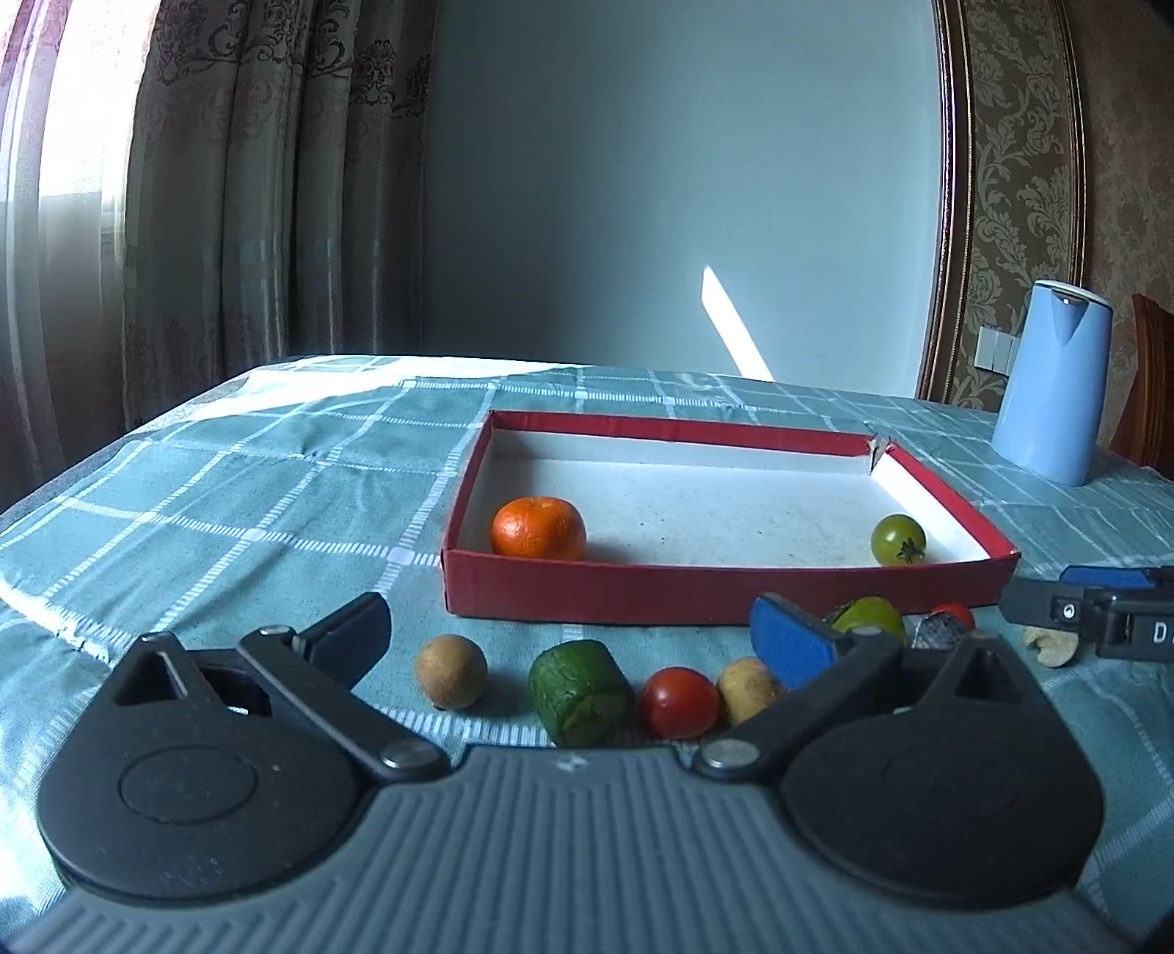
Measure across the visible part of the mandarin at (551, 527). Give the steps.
True span ≈ 4.3 cm
Endpoints: (492, 525), (585, 529)
Span in pixels = √((585 - 492)² + (529 - 525)²) = 93 px
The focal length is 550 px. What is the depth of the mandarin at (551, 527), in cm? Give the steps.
Depth = focal length × true span / span in pixels = 550 × 4.3 / 93 = 25.4 cm
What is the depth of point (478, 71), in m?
1.090
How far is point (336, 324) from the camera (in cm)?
98.5
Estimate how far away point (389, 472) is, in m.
0.354
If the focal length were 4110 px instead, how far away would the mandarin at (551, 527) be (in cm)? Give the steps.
Depth = focal length × true span / span in pixels = 4110 × 4.3 / 93 = 190.0 cm
